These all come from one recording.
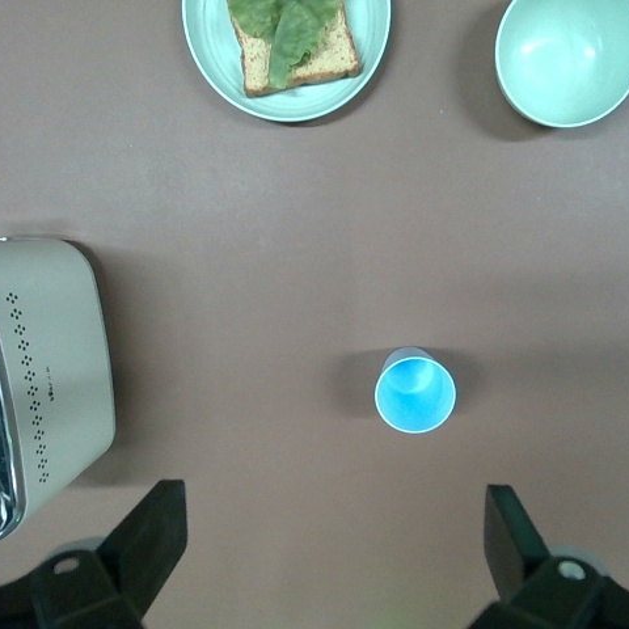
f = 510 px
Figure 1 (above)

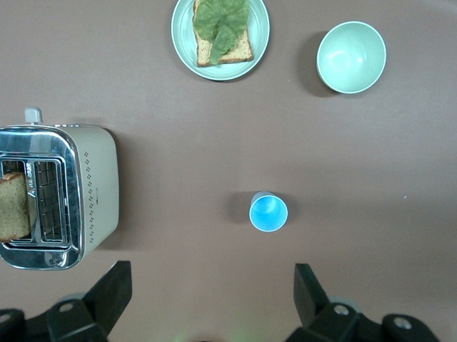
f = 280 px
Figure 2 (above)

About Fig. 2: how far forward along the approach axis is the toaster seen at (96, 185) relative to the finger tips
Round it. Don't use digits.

Thirty-five centimetres

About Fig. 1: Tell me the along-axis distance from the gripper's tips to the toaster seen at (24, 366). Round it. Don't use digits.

Twenty-five centimetres

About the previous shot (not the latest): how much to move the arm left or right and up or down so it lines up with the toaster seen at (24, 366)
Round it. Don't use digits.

Left by twenty-eight centimetres / up by zero centimetres

